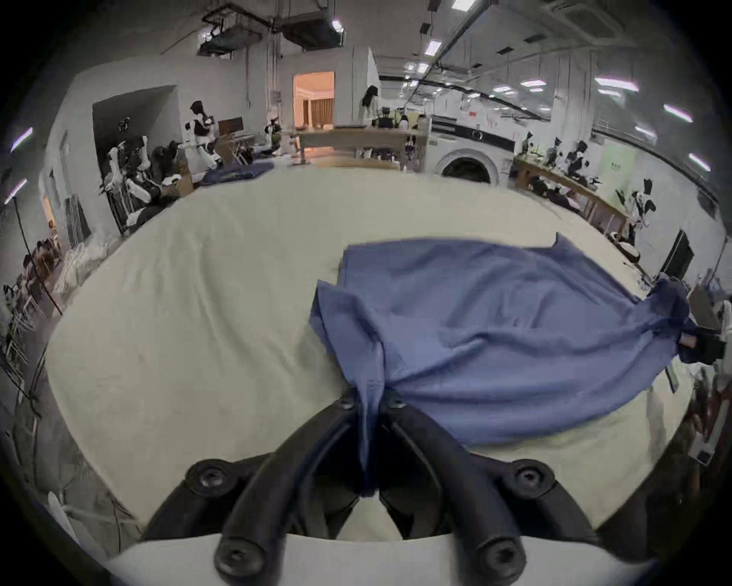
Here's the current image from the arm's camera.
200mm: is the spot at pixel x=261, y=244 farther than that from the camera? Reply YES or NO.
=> YES.
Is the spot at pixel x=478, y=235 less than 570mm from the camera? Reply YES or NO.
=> YES.
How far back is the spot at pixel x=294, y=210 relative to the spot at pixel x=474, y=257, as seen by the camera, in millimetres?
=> 147mm.
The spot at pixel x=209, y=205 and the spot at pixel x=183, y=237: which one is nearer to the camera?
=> The spot at pixel x=183, y=237.
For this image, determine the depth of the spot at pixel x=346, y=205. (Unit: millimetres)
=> 470mm.
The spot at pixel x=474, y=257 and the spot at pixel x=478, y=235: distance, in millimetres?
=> 143mm.
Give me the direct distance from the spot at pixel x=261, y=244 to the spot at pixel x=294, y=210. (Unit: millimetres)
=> 153mm.
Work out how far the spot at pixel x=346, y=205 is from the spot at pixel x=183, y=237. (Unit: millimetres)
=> 384mm.
